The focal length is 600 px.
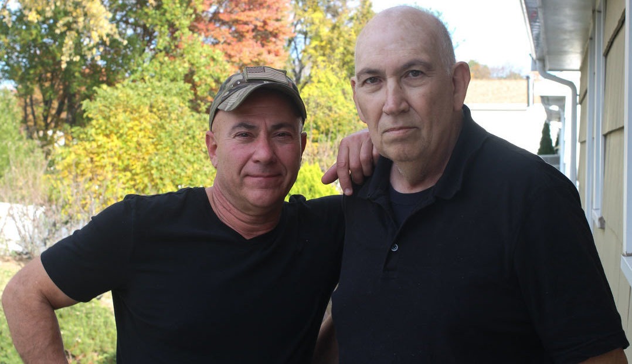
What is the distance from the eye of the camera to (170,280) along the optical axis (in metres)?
2.29

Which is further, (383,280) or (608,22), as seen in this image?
(608,22)

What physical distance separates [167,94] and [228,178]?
10030mm

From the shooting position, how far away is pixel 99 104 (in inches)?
433

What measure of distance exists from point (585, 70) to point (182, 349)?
6610 millimetres

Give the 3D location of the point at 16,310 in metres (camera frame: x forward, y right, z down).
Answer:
(2.29, -1.14, 0.49)

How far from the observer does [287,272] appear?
2.36 metres

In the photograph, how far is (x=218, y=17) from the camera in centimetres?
1908

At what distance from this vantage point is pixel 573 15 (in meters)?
5.38

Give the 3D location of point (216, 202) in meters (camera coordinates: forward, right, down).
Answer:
(2.44, -0.40, 0.08)

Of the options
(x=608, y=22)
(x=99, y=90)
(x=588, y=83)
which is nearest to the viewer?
(x=608, y=22)

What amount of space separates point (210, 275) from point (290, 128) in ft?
2.14

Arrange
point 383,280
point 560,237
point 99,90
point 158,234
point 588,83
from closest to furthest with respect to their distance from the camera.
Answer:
1. point 560,237
2. point 383,280
3. point 158,234
4. point 588,83
5. point 99,90

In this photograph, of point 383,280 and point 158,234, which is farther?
point 158,234

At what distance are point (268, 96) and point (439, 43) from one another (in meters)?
0.81

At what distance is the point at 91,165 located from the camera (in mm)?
10188

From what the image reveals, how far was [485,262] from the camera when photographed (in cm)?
162

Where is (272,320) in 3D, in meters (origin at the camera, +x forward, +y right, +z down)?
(2.28, -0.16, 0.52)

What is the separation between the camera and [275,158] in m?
2.35

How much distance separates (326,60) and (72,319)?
18843 mm

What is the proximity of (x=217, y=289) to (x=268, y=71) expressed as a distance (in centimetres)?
88

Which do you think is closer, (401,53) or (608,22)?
(401,53)

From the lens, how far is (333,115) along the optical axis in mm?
17234
